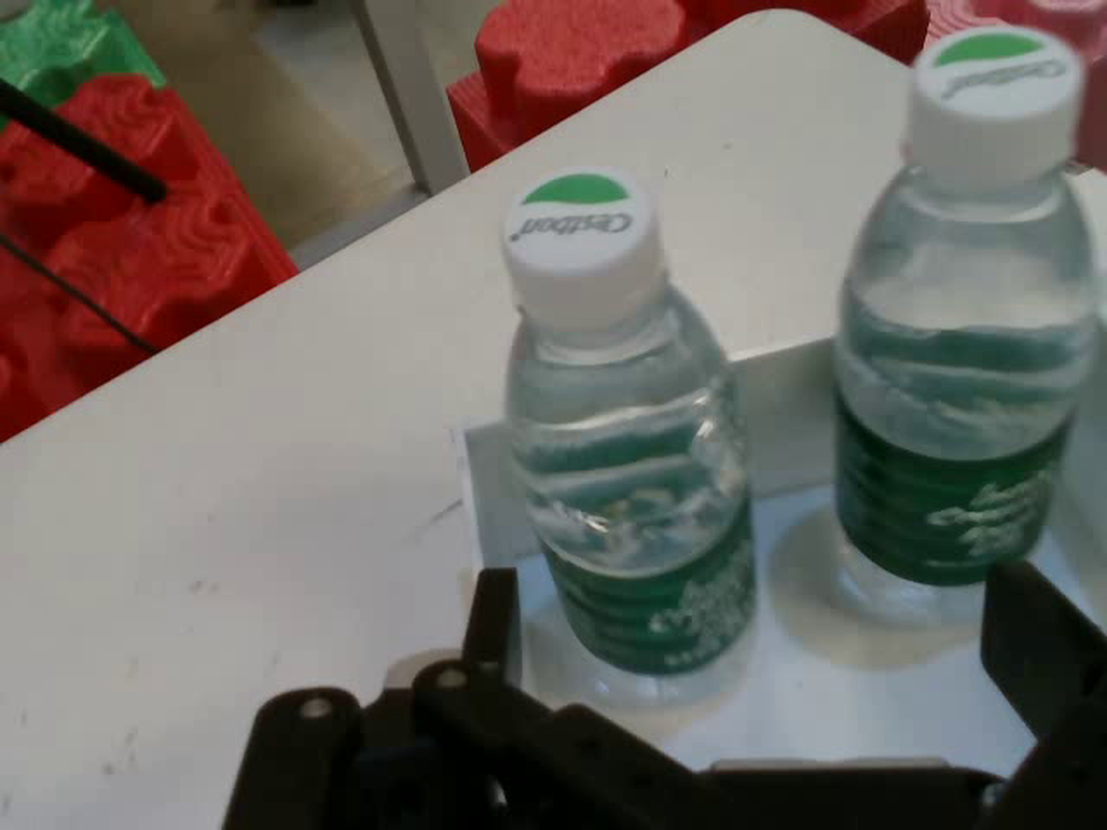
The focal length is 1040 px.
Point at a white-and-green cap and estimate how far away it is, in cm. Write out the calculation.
Position in the image: (582, 241)
Edges: (563, 170), (603, 329)
Apparent span = √((603 - 563)² + (329 - 170)²) = 164 px
Physical span ≈ 3.4 cm
Depth = focal length × physical span / apparent span = 1040 × 3.4 / 164 = 21.6 cm
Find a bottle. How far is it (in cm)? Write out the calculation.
Position in the image: (625, 422)
Edges: (514, 456), (737, 412)
Apparent span = √((737 - 514)² + (456 - 412)²) = 227 px
Physical span ≈ 5.5 cm
Depth = focal length × physical span / apparent span = 1040 × 5.5 / 227 = 25.2 cm
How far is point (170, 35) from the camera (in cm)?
180.5
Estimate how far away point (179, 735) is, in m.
0.367
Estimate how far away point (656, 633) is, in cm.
28.8
